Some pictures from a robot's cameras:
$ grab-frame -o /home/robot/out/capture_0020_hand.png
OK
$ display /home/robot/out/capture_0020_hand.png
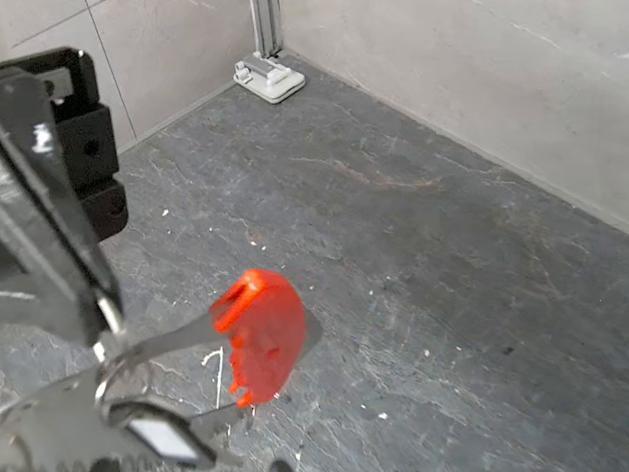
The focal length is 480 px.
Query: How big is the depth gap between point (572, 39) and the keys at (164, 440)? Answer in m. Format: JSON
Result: {"value_m": 0.406}
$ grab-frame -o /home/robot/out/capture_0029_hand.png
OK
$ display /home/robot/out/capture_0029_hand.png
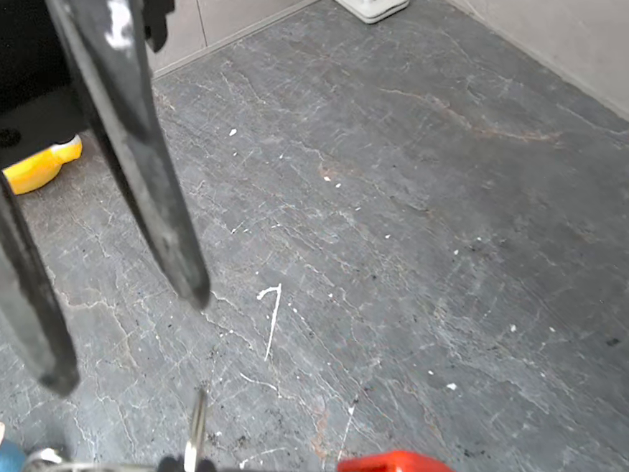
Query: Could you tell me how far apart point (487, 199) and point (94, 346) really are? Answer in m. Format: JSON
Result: {"value_m": 0.395}
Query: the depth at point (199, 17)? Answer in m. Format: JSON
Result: {"value_m": 0.690}
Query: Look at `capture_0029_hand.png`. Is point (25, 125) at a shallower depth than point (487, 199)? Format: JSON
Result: {"value": true}
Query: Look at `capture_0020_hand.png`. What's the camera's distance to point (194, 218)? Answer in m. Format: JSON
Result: {"value_m": 0.590}
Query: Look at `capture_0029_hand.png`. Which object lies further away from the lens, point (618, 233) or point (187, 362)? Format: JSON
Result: {"value": "point (618, 233)"}
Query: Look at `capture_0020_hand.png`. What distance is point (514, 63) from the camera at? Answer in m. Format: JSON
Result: {"value_m": 0.564}
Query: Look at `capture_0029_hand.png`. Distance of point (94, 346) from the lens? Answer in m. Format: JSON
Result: {"value_m": 0.428}
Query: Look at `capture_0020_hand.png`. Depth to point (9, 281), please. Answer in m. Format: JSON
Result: {"value_m": 0.131}
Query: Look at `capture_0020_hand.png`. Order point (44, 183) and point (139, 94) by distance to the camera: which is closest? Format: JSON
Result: {"value": "point (44, 183)"}
